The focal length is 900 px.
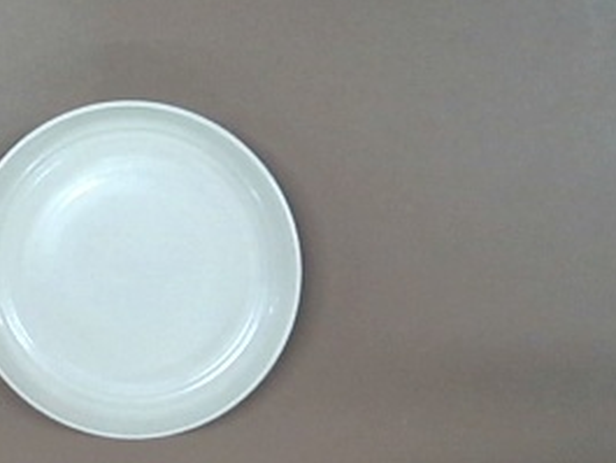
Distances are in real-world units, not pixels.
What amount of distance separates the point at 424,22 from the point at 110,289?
24.2 centimetres

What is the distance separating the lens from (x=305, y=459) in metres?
0.566

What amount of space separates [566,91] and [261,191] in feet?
0.626

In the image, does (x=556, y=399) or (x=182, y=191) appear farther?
(x=556, y=399)

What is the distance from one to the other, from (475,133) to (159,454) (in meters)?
0.275

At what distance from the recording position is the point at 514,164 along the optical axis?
569mm

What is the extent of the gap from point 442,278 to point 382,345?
55 mm

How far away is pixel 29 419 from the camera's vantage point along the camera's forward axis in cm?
54.3

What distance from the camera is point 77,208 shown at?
0.533 m

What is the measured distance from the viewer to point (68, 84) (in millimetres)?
533

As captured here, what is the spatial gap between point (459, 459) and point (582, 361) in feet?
0.320

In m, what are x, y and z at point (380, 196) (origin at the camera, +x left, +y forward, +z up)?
(-0.042, 0.560, 0.019)

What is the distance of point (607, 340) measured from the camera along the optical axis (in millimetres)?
584

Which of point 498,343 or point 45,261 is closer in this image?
point 45,261

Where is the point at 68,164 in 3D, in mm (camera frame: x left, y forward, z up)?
(142, 528, 40)

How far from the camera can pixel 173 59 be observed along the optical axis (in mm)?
540

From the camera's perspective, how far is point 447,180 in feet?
1.853

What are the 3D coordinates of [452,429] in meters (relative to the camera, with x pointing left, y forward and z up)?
(-0.091, 0.575, -0.126)

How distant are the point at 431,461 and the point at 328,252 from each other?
0.150 metres

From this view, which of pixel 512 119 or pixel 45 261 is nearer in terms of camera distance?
pixel 45 261

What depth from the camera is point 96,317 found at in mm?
539
